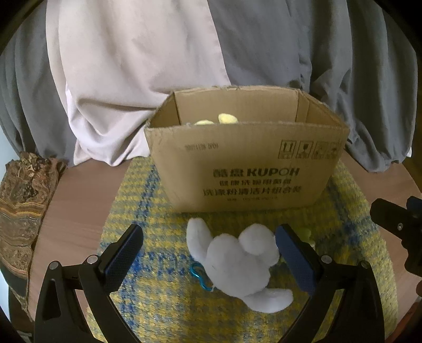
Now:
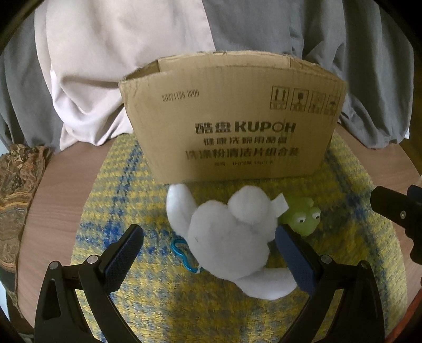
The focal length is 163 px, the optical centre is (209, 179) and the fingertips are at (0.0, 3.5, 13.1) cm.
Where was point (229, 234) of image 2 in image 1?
[239, 262]
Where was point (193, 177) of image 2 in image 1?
[208, 208]
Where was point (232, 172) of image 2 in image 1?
[242, 205]
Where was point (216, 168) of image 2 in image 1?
[229, 202]
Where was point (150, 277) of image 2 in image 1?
[170, 294]
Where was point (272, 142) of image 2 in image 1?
[278, 183]
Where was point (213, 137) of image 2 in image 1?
[228, 180]
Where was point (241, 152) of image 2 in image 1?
[251, 191]
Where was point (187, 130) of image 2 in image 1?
[206, 174]
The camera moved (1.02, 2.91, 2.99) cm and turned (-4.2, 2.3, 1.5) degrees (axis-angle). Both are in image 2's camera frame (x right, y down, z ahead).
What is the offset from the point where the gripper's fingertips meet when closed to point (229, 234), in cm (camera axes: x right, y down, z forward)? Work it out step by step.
Match in image 1: (239, 262)
Lens distortion: too large to triangulate
Depth by eye ≈ 12.2 cm
Right of the camera ≈ 1.6 cm
Down from the camera ≈ 4.4 cm
Offset = (right, down, depth) - fingertips = (1.6, 4.4, 12.2) - (0.0, 3.5, 13.1) = (1.6, 0.9, -0.9) cm
Between the fingers? yes
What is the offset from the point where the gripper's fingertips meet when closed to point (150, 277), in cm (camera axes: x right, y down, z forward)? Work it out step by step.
Match in image 1: (170, 294)
Lens distortion: too large to triangulate
Depth by eye ≈ 14.7 cm
Right of the camera ≈ -6.4 cm
Down from the camera ≈ 10.9 cm
Offset = (right, down, depth) - fingertips = (-6.4, 10.9, 14.7) - (0.0, 3.5, 13.1) = (-6.4, 7.4, 1.6) cm
Between the fingers? no
